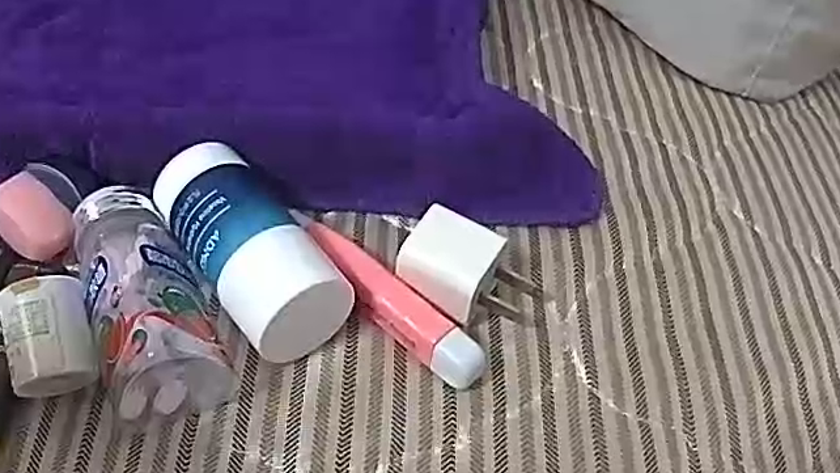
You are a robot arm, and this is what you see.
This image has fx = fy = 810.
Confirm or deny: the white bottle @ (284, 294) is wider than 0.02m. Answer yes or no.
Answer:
Yes
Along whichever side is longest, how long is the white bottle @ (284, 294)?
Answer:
0.080m
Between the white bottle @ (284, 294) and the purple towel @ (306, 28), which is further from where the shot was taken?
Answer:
The purple towel
